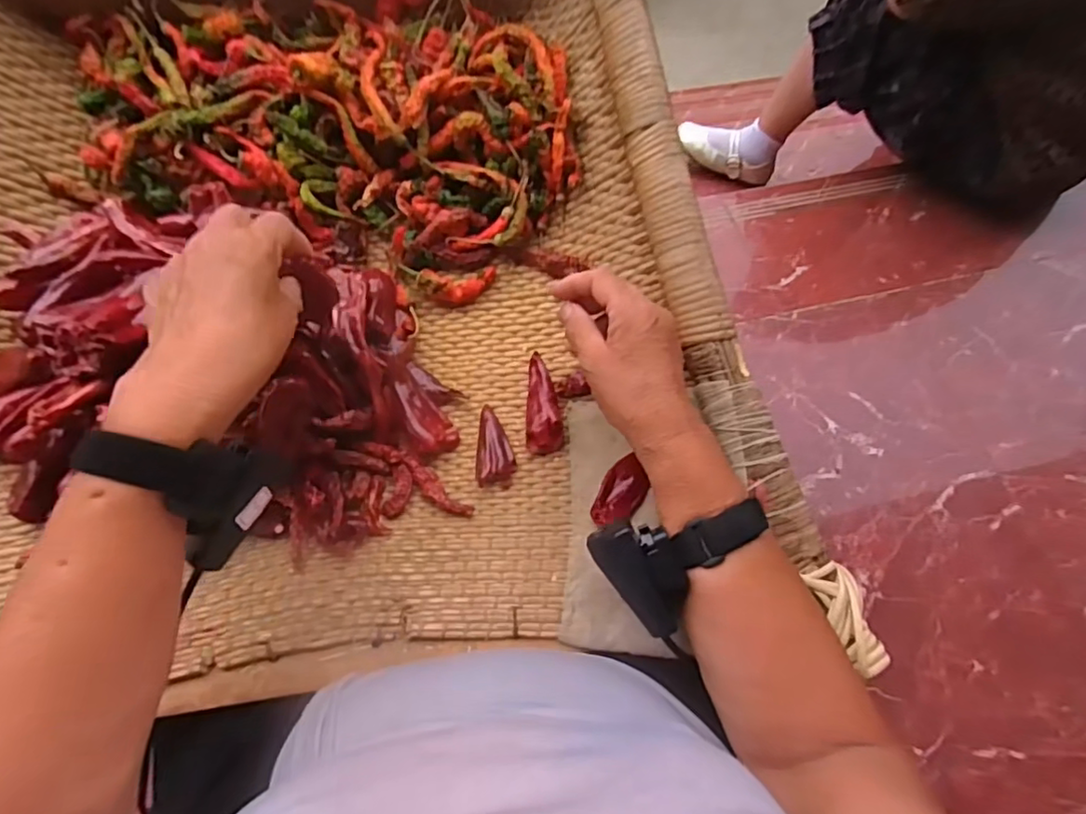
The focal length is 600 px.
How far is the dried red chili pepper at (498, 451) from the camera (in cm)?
45.8
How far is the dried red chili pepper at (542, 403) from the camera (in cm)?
46.5
